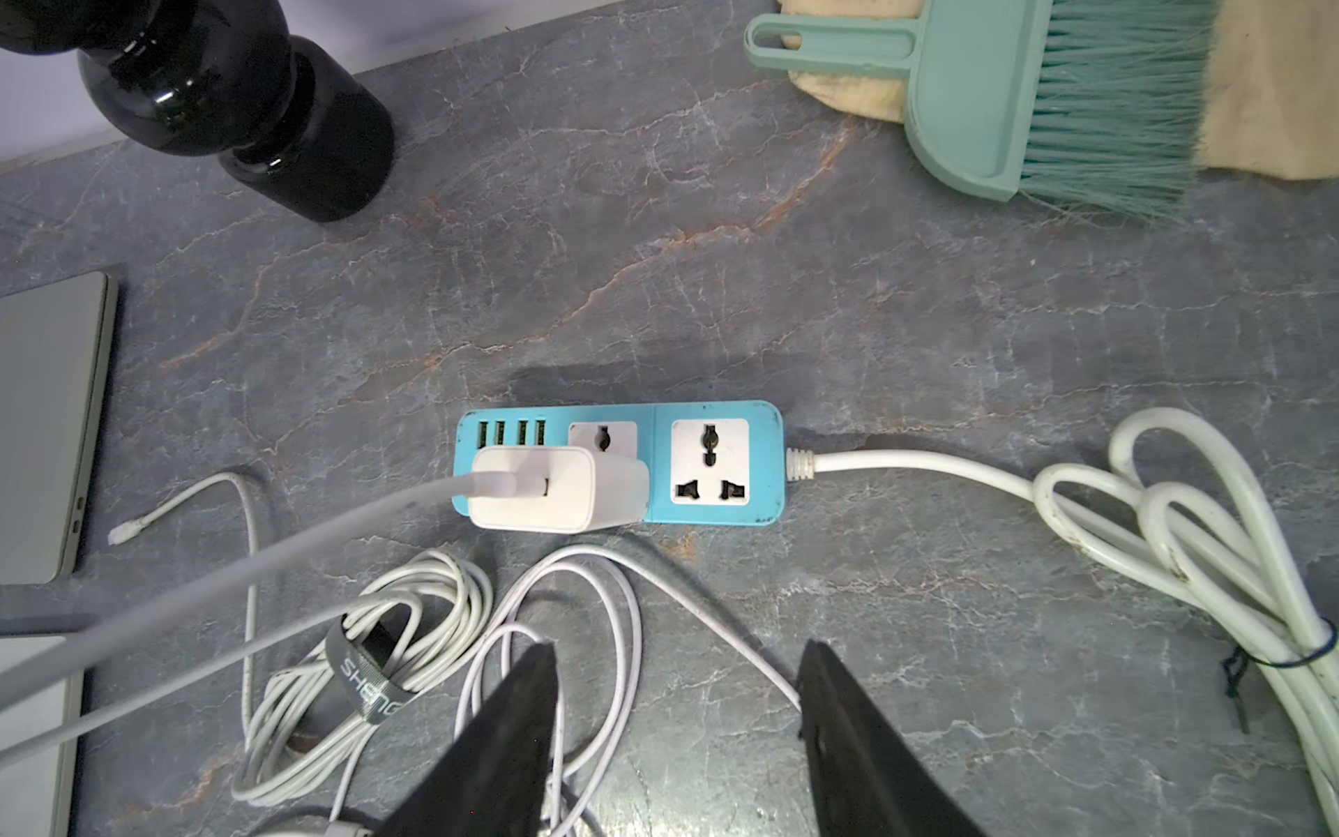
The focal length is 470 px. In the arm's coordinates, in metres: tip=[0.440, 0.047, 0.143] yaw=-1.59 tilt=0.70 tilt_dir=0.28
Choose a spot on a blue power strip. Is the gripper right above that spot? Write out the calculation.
Blue power strip: at (763, 455)
Where the gripper would land: (740, 587)
Error right in the picture ~ 0.014 m
Error up in the picture ~ 0.052 m
Picture right, in the arm's axes = (cos(yaw), sin(yaw)) = (cos(-1.59), sin(-1.59)) = (-0.019, -1.000)
Picture up, in the arm's axes = (-sin(yaw), cos(yaw)) = (1.000, -0.019)
Move = error right * picture right + error up * picture up = 0.014 * (-0.019, -1.000) + 0.052 * (1.000, -0.019) = (0.052, -0.015) m
Goal = tip + move = (0.440, 0.047) + (0.052, -0.015) = (0.492, 0.032) m
Distance to move = sqrt(0.052**2 + (-0.015)**2) = 0.054 m
Lined up (within 0.02 m)? 0.054 >= 0.02, so no
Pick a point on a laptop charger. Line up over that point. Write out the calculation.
Laptop charger: at (558, 499)
Where the gripper would land: (740, 587)
Error right in the picture ~ -0.049 m
Error up in the picture ~ 0.034 m
Picture right, in the arm's axes = (cos(yaw), sin(yaw)) = (cos(-1.59), sin(-1.59)) = (-0.019, -1.000)
Picture up, in the arm's axes = (-sin(yaw), cos(yaw)) = (1.000, -0.019)
Move = error right * picture right + error up * picture up = -0.049 * (-0.019, -1.000) + 0.034 * (1.000, -0.019) = (0.035, 0.048) m
Goal = tip + move = (0.440, 0.047) + (0.035, 0.048) = (0.475, 0.095) m
Distance to move = sqrt(0.035**2 + 0.048**2) = 0.059 m
Lined up before moving (within 0.02 m)? 0.059 >= 0.02, so no
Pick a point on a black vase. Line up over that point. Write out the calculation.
Black vase: at (238, 93)
Where the gripper would land: (740, 587)
Error right in the picture ~ -0.237 m
Error up in the picture ~ 0.223 m
Picture right, in the arm's axes = (cos(yaw), sin(yaw)) = (cos(-1.59), sin(-1.59)) = (-0.019, -1.000)
Picture up, in the arm's axes = (-sin(yaw), cos(yaw)) = (1.000, -0.019)
Move = error right * picture right + error up * picture up = -0.237 * (-0.019, -1.000) + 0.223 * (1.000, -0.019) = (0.228, 0.233) m
Goal = tip + move = (0.440, 0.047) + (0.228, 0.233) = (0.668, 0.280) m
Distance to move = sqrt(0.228**2 + 0.233**2) = 0.326 m
Lined up before moving (within 0.02 m)? 0.326 >= 0.02, so no
